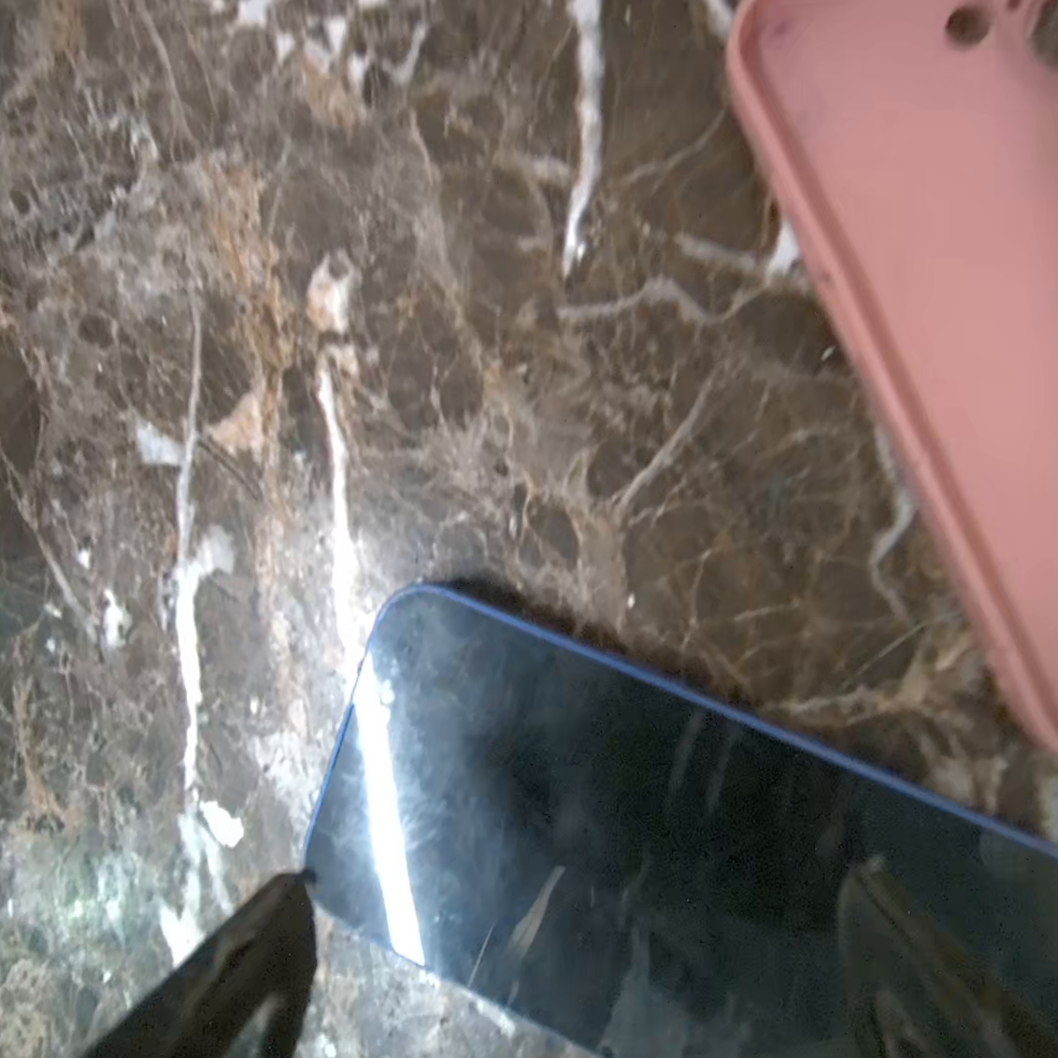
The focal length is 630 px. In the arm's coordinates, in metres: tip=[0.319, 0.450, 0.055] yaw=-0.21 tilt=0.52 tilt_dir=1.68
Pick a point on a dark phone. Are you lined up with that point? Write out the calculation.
Dark phone: pixel (572, 833)
Spot straight below the gripper: (597, 817)
Offset right in the picture ~ -0.005 m
Offset up in the picture ~ -0.004 m
Picture right, in the arm's axes = (cos(yaw), sin(yaw)) = (cos(-0.21), sin(-0.21)) = (0.978, -0.208)
Picture up, in the arm's axes = (-sin(yaw), cos(yaw)) = (0.208, 0.978)
Move = offset right * picture right + offset up * picture up = -0.005 * (0.978, -0.208) + (-0.004) * (0.208, 0.978) = (-0.006, -0.003) m
Target = tip + move = (0.319, 0.450) + (-0.006, -0.003) = (0.313, 0.447) m
Distance to move = sqrt((-0.006)**2 + (-0.003)**2) = 0.007 m
Lined up (within 0.02 m)? 0.007 < 0.02, so yes
